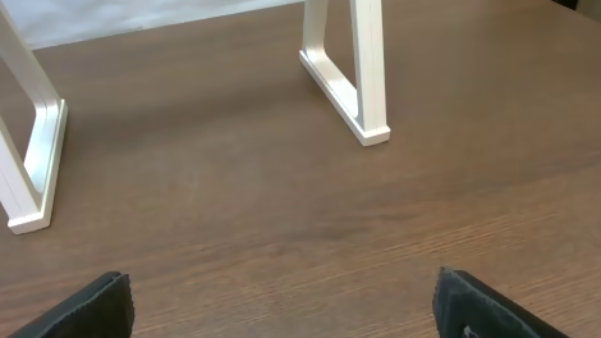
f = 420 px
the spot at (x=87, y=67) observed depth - 0.496 m.
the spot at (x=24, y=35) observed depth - 0.526 m.
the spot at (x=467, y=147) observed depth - 0.363 m.
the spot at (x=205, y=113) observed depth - 0.416 m.
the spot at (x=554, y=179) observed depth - 0.331 m.
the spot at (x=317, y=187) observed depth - 0.336 m.
